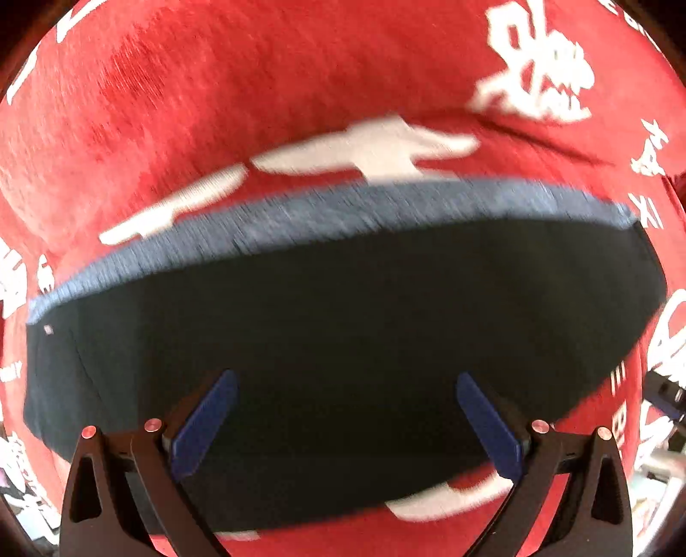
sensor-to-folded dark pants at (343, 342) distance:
14 cm
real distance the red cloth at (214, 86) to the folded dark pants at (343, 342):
17 cm
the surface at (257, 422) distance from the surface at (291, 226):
11 cm
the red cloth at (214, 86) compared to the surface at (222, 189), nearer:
the red cloth at (214, 86)
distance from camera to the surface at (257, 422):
13 cm
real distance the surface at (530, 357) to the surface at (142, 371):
24 cm
